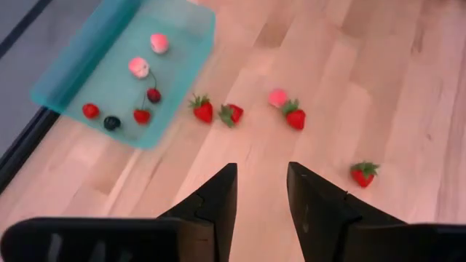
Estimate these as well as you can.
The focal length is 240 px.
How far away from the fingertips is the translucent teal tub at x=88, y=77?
~41.8 centimetres

